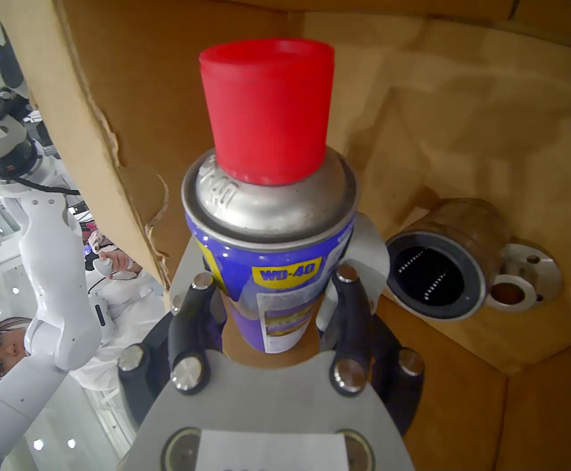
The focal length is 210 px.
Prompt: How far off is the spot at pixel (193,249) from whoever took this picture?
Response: 102 millimetres

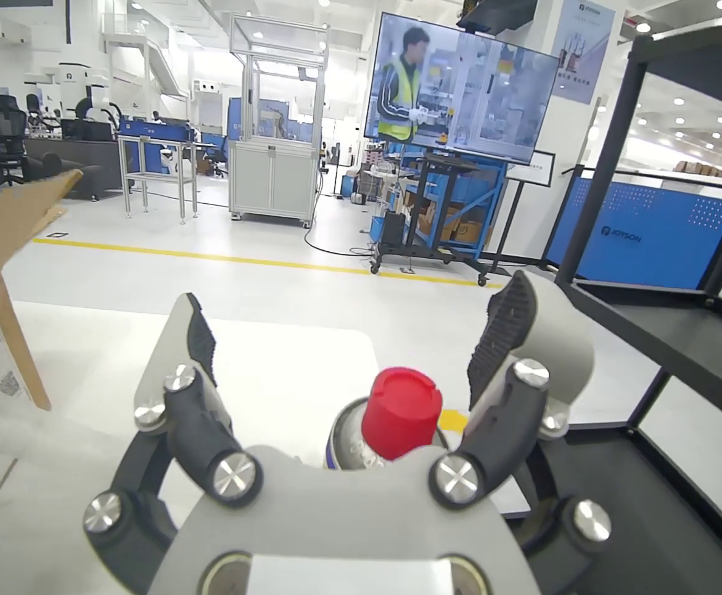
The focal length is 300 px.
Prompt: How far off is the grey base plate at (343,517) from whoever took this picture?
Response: 55 millimetres

